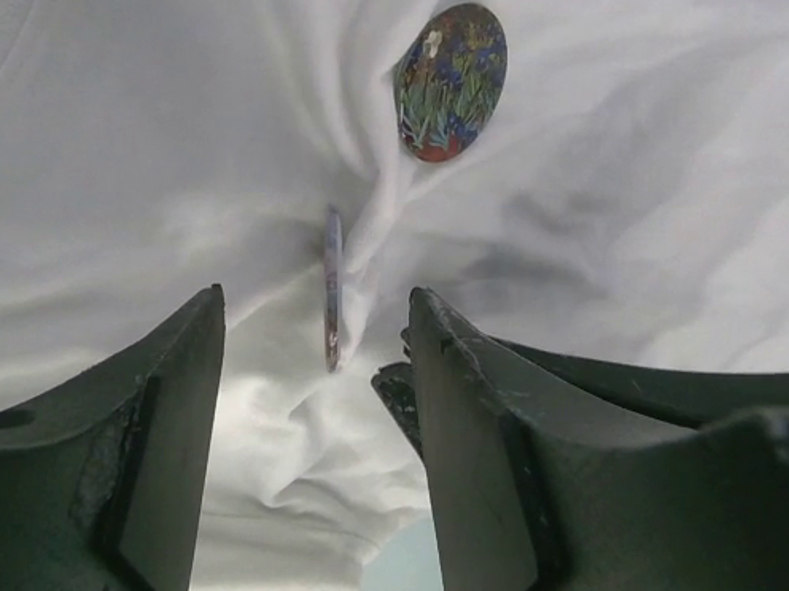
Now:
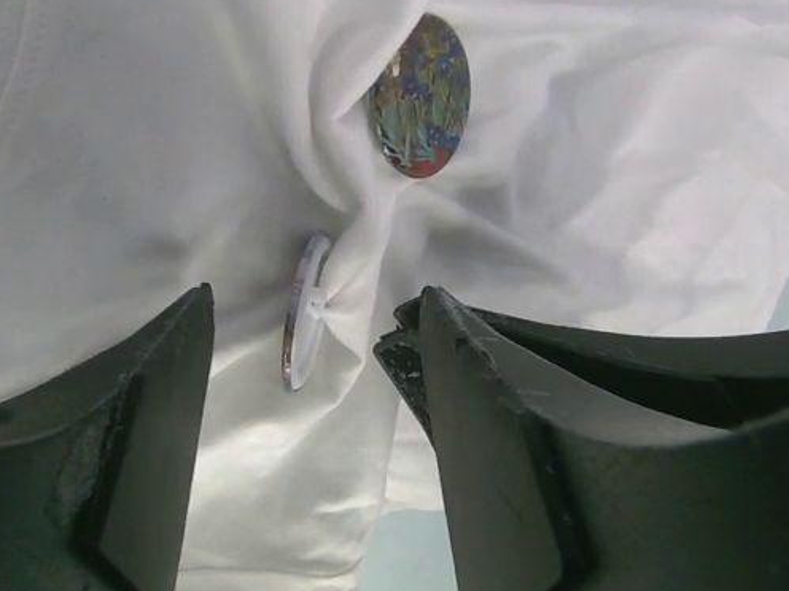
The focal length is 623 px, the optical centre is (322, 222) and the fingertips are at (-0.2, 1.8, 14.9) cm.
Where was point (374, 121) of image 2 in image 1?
[399, 96]
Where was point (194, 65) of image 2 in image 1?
[219, 11]
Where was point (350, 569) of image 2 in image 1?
[369, 545]
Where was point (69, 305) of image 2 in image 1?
[80, 236]
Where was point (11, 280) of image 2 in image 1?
[25, 200]
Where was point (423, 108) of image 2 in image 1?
[450, 96]
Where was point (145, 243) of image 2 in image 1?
[158, 187]
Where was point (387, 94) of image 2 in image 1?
[418, 73]
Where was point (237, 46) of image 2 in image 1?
out of view
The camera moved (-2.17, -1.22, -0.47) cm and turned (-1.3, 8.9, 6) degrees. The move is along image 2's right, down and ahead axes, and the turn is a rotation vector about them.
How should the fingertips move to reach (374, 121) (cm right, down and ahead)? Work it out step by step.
In image 1: (399, 96)
Lens distortion: small
With the camera's turn undone = (399, 96) rotated by (1.3, -8.9, -6) degrees = (288, 80)
Parallax in x = 288 - 374 = -86 px
Pixels from centre = 288 - 322 = -34 px
Depth = (focal length · move right - pixels from centre · move ahead) / parallax = (623 · (-2.17) - (-34) · (-0.47)) / (-86) = (-1351.91 - 15.98) / (-86) = -1367.89 / (-86) = 15.9 cm
Right of the camera = (x - centre x) · depth / focal length = (374 - 322) · 15.9 / 623 = 1.3 cm
Down from the camera = (y - centre y) · depth / focal length = (121 - 222) · 15.9 / 623 = -2.6 cm
Offset = (right, down, depth) - fingertips = (1.3, -2.6, 15.9) - (-0.2, 1.8, 14.9) = (1.5, -4.4, 1.0) cm
Would the fingertips close on that exact spot? no
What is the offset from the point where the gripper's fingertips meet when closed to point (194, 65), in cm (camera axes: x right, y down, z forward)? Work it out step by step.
In image 1: (219, 11)
Lens distortion: small
With the camera's turn undone = (219, 11) rotated by (1.3, -8.9, -6) degrees = (91, 4)
Parallax in x = 91 - 194 = -103 px
Pixels from centre = 91 - 322 = -231 px
Depth = (focal length · move right - pixels from centre · move ahead) / parallax = (623 · (-2.17) - (-231) · (-0.47)) / (-103) = (-1351.91 - 108.57) / (-103) = -1460.48 / (-103) = 14.2 cm
Right of the camera = (x - centre x) · depth / focal length = (194 - 322) · 14.2 / 623 = -2.9 cm
Down from the camera = (y - centre y) · depth / focal length = (65 - 222) · 14.2 / 623 = -3.6 cm
Offset = (right, down, depth) - fingertips = (-2.9, -3.6, 14.2) - (-0.2, 1.8, 14.9) = (-2.7, -5.4, -0.7) cm
Would the fingertips close on that exact spot? no
